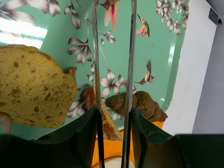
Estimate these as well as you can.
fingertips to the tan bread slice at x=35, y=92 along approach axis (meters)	0.025
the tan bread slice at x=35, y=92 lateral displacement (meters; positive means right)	-0.090
